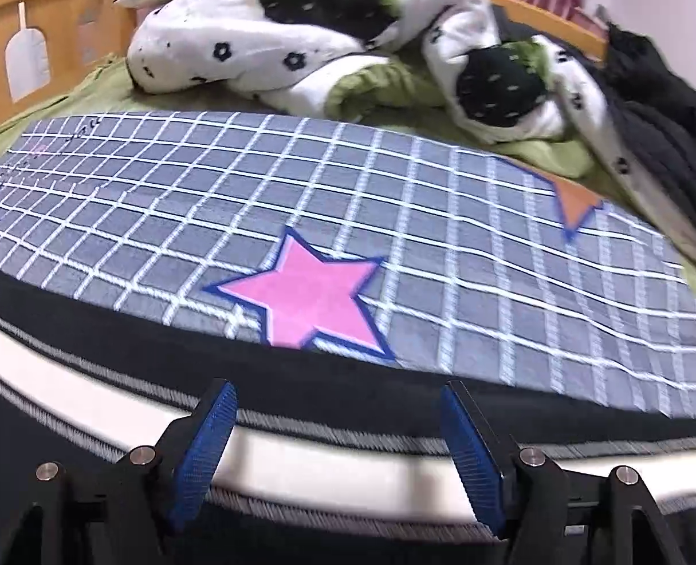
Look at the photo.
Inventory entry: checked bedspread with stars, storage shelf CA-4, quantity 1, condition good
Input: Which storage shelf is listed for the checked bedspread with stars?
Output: The bedspread is listed on storage shelf CA-4.
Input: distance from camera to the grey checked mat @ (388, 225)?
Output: 28.1 centimeters
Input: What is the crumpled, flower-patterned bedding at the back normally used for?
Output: Keeping warm in bed
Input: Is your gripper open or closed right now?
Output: Open
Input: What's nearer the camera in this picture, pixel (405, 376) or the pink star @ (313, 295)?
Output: pixel (405, 376)
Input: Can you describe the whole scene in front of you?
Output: I'm looking down at a grey fabric with a white grid and star shapes, one pink and one orange, bordered by black and white bands. Behind it are bunched-up white covers with black flowers, some green fabric and parts of a wooden frame. My two gripper fingers with blue pads are visible at the bottom.
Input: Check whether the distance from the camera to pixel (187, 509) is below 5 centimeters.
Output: nope
